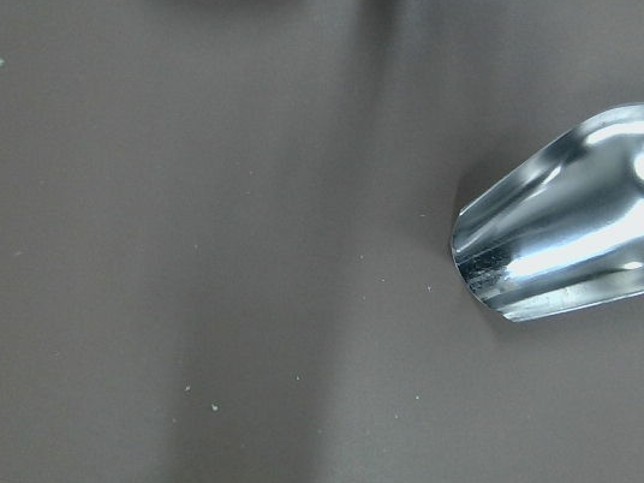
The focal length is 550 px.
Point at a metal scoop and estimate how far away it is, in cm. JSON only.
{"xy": [602, 213], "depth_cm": 27.1}
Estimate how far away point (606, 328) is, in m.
0.323
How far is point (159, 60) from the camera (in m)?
0.338
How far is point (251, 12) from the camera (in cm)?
33.9
